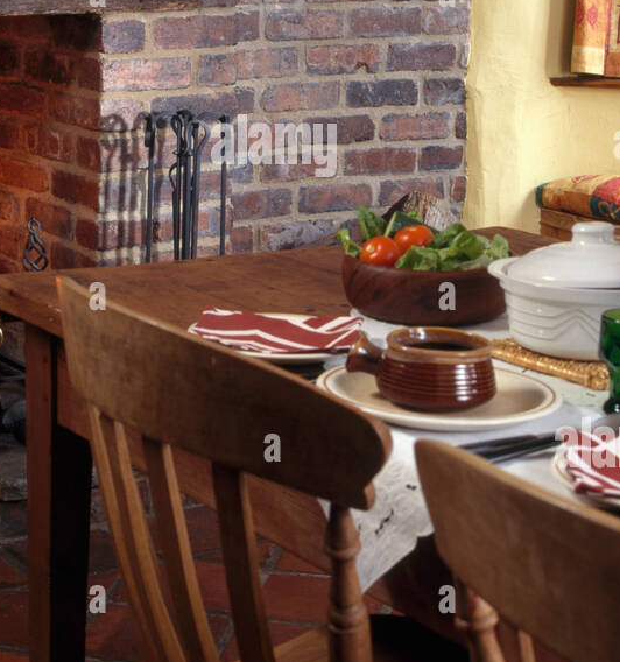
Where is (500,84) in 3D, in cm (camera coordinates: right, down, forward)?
(54, -70, 447)

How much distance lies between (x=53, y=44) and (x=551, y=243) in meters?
1.97

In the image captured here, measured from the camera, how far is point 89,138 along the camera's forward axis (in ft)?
11.9

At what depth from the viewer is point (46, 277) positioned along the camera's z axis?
6.90 ft

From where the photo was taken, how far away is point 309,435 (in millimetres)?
1238

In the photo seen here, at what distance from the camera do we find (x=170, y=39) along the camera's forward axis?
3655 mm

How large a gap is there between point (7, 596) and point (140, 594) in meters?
1.61

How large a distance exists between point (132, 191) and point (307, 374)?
1.99 m

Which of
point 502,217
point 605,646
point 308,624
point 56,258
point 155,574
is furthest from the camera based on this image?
point 502,217

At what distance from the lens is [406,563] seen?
1563 mm

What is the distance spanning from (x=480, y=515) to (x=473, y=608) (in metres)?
0.12

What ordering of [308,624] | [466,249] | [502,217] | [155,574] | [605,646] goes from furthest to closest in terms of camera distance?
[502,217]
[308,624]
[466,249]
[155,574]
[605,646]

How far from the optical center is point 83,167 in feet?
12.0

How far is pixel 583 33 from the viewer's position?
4.44 meters

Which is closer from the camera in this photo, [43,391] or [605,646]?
[605,646]

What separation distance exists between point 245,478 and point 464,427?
0.82ft

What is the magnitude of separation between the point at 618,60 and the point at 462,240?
2697 millimetres

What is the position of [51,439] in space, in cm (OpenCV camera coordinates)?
(-34, 14, 208)

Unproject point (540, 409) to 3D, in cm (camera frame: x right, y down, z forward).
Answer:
(23, 8, 157)

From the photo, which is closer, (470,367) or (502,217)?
(470,367)

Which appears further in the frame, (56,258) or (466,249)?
(56,258)

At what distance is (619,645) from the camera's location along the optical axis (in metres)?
0.89

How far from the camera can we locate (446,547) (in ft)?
3.40
